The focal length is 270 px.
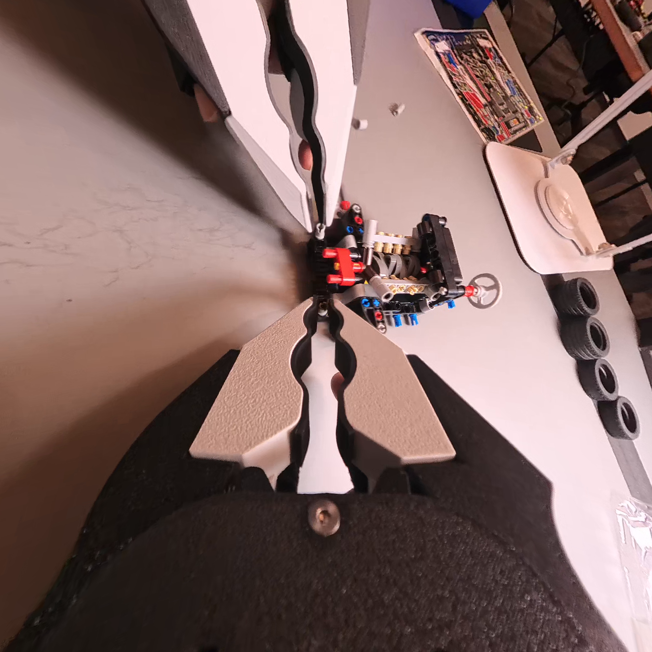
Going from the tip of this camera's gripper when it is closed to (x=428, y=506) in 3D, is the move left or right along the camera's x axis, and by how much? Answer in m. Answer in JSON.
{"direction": "right", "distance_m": 0.019}

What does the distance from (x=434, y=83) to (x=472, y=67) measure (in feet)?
0.360

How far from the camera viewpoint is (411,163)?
25.6 cm

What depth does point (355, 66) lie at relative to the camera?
0.123 metres

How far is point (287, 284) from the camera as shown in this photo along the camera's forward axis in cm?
17.2

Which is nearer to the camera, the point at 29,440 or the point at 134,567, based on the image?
the point at 134,567

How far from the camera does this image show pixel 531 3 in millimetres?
2738

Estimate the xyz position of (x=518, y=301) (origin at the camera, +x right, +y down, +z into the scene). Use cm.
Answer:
(19.2, -2.4, 27.3)

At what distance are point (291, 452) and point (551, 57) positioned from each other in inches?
161.39

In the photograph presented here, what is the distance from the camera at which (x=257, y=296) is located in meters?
0.162

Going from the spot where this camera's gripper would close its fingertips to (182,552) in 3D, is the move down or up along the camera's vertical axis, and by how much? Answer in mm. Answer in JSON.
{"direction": "down", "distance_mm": 52}

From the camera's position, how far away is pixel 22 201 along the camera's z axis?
126mm

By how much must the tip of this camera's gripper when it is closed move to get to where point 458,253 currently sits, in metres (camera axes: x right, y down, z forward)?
(0.123, -0.053, 0.100)

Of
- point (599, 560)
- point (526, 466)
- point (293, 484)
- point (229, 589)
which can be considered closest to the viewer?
point (229, 589)

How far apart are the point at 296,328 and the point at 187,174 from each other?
128 millimetres

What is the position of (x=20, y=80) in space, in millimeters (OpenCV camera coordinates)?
(-154, -124, 138)

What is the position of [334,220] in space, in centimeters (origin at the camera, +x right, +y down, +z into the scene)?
(0.6, -7.0, 18.1)

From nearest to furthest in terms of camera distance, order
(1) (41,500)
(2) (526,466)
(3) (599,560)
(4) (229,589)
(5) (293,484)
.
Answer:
(4) (229,589), (2) (526,466), (1) (41,500), (5) (293,484), (3) (599,560)

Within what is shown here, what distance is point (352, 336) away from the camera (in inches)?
4.11

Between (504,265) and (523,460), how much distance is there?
0.272m

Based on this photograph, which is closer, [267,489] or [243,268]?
[267,489]

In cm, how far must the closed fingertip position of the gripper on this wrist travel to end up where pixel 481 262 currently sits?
19.2

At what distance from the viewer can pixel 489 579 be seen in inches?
1.68

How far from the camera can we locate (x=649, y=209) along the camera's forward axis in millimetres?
2470

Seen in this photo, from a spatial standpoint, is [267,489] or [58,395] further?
[58,395]

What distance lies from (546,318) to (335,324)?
0.280m

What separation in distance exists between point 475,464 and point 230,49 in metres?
0.161
